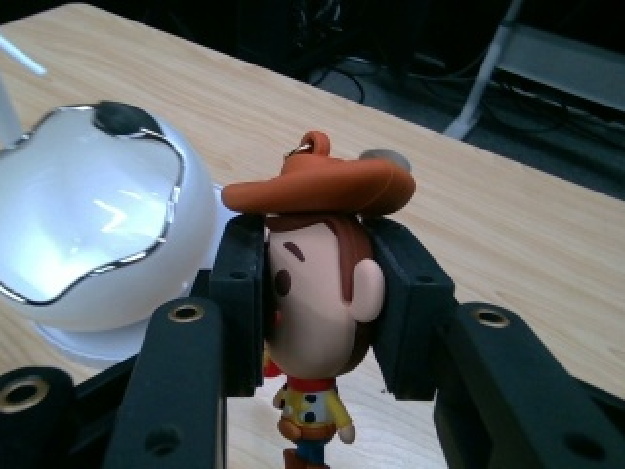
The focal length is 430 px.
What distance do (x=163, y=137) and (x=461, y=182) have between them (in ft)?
0.930

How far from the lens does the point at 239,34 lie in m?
1.491

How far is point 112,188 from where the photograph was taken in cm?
27.1

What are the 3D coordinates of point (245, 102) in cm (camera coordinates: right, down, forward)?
(-7.4, -14.4, 45.9)

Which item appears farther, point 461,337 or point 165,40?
point 165,40

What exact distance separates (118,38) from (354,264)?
58.6 centimetres

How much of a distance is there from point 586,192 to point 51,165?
0.446 metres

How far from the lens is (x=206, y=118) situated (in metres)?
0.431

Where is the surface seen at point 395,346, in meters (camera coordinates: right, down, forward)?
(0.015, 0.021, 0.081)

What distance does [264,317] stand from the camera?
9.3 cm

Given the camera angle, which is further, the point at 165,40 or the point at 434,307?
the point at 165,40

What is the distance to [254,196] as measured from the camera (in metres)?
0.089

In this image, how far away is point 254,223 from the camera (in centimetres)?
9.7

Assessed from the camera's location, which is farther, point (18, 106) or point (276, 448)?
point (18, 106)

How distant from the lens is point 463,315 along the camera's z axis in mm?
72

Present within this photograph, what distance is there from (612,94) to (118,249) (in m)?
1.587

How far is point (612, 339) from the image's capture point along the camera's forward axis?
0.993 feet
